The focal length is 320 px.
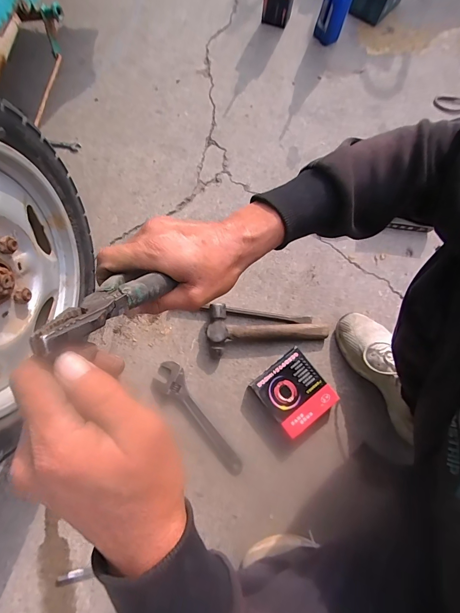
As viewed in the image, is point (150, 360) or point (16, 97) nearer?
point (150, 360)

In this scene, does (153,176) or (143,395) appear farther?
(153,176)

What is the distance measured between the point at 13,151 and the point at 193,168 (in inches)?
19.13

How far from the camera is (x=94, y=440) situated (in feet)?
0.523

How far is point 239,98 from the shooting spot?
0.843m

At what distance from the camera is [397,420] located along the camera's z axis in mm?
656

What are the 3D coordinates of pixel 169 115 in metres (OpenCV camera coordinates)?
(-0.168, -0.520, 0.827)

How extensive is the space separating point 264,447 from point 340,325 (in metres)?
0.287

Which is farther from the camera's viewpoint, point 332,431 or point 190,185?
point 190,185

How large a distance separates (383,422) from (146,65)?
1.100 metres

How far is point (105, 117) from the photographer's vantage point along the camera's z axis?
819 millimetres

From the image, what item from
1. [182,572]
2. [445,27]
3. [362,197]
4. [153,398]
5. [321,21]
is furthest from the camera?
[445,27]

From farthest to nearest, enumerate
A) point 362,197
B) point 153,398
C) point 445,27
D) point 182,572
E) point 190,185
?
1. point 445,27
2. point 190,185
3. point 153,398
4. point 362,197
5. point 182,572

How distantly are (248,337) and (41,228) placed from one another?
0.429 m

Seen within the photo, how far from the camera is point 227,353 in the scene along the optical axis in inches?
26.85

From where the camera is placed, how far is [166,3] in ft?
3.238

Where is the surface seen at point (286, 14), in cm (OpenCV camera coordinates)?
(16.3, -85.4, 89.9)

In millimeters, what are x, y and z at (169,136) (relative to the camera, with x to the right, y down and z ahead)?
(-164, -452, 810)

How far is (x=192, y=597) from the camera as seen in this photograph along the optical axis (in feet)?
0.591

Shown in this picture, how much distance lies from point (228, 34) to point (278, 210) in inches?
38.02

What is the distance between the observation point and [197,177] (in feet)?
2.569

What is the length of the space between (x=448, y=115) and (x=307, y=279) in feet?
2.125

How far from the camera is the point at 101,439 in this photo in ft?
0.530
